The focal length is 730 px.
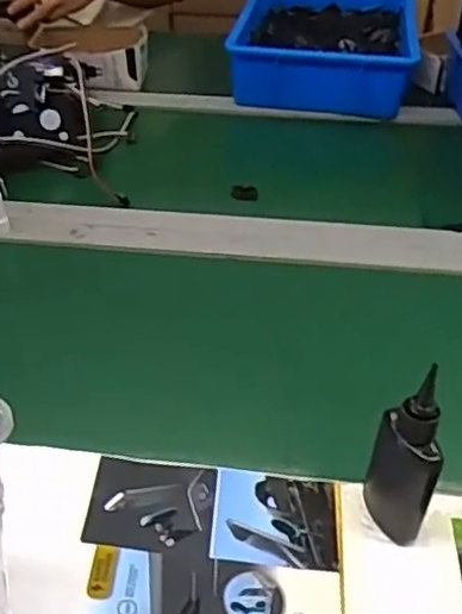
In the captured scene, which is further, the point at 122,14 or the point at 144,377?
the point at 122,14

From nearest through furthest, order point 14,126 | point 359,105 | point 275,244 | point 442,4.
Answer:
point 275,244 < point 14,126 < point 359,105 < point 442,4

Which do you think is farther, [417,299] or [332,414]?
[332,414]

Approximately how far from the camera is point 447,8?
4.656 feet

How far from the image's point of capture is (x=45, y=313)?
91.4cm

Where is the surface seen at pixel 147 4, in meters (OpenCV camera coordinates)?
(-0.173, -0.618, 1.512)

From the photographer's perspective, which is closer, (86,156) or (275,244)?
(275,244)

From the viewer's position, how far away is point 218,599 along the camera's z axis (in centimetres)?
48.7

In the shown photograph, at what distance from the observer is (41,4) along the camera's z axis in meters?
1.27

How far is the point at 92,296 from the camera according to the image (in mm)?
885

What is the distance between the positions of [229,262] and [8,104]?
376mm

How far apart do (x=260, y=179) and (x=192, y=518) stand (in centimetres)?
68.9

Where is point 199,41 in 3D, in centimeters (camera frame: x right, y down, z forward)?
(-6.0, -49.1, 137.2)

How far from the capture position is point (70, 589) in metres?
0.48

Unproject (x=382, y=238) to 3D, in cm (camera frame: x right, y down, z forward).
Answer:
(17.3, -7.8, 86.1)

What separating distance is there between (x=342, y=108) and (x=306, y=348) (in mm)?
401

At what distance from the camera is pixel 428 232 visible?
2.850 feet

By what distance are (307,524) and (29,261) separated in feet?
1.57

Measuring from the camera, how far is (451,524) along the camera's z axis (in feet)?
1.79

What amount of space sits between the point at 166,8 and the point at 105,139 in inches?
25.95

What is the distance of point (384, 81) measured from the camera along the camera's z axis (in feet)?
3.50

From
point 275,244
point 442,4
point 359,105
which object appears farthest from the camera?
point 442,4

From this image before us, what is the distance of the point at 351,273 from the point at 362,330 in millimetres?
94
